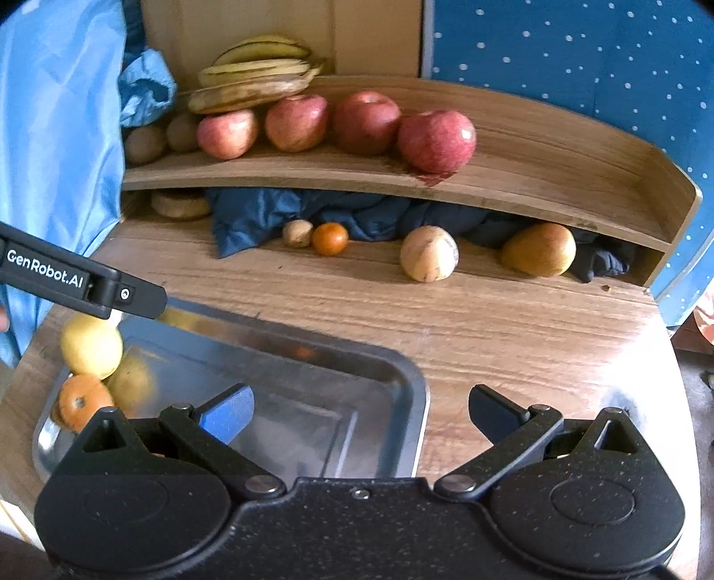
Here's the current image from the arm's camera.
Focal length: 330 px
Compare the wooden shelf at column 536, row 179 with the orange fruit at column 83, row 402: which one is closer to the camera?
the orange fruit
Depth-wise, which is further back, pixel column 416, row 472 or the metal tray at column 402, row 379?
the metal tray at column 402, row 379
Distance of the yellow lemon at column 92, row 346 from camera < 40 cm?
yep
